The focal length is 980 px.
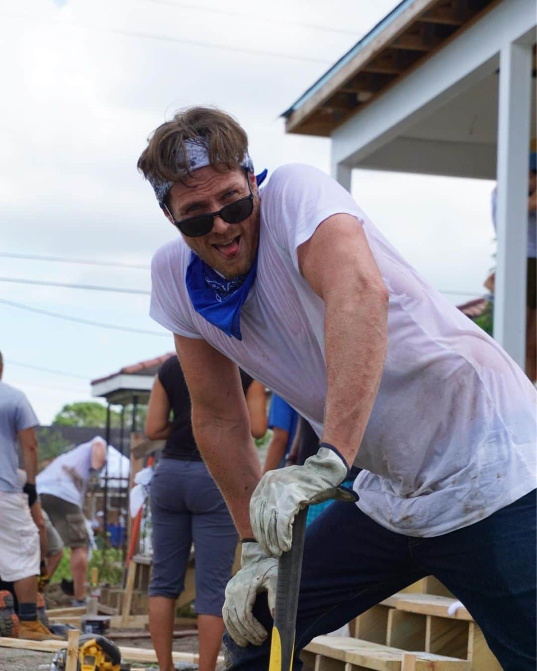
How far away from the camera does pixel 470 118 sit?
8055mm

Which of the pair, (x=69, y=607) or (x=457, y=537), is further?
(x=69, y=607)

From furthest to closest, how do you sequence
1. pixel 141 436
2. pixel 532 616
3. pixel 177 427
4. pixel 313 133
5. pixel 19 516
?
pixel 141 436 > pixel 313 133 > pixel 19 516 > pixel 177 427 > pixel 532 616

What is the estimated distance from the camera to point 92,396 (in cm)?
1590

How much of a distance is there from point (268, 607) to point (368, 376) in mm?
764

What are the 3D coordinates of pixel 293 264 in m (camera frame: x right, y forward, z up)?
(0.06, 2.28, 0.17)

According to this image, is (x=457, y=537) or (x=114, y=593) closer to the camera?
(x=457, y=537)

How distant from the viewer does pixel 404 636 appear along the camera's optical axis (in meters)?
4.85

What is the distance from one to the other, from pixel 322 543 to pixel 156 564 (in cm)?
279

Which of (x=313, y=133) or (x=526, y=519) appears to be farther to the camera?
(x=313, y=133)

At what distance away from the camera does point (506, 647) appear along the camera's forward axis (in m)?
2.26

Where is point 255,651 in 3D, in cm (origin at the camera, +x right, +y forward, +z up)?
(-3, 246, -79)

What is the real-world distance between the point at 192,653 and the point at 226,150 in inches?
192

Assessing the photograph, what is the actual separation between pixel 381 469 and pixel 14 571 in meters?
5.02

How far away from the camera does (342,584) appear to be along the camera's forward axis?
2.53 m

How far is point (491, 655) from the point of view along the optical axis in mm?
4090

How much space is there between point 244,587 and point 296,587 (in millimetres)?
336

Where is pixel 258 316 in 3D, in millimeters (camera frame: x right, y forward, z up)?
(-25, 2406, 47)

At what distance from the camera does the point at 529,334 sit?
6125 millimetres

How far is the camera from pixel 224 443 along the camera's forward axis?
275cm

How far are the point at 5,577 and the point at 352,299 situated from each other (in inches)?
215

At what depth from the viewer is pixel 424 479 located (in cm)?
237

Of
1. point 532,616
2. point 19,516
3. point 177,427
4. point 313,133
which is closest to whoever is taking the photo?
point 532,616
